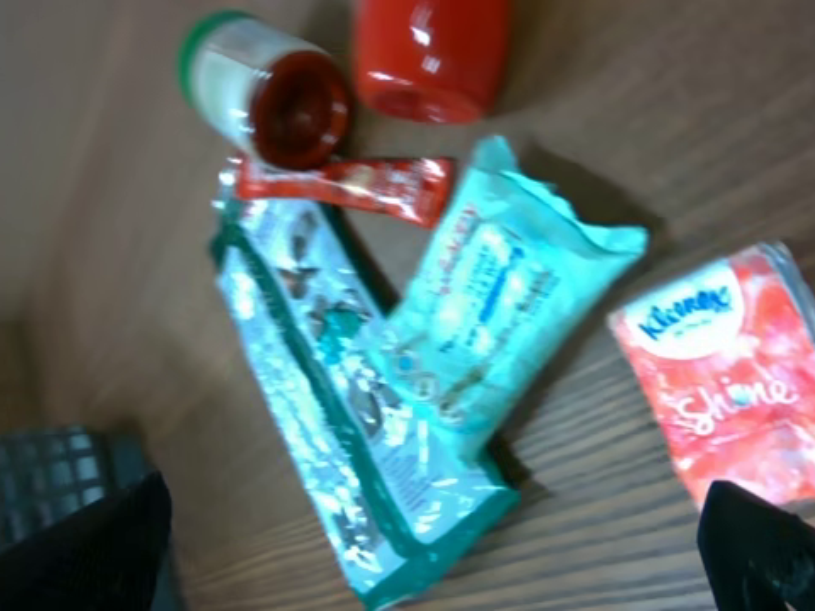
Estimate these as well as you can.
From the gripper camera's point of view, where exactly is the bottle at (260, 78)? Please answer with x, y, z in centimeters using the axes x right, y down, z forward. [-8.2, -10.6, 25.7]
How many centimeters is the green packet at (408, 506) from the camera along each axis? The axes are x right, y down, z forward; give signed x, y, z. [-1.3, 10.1, 27.4]
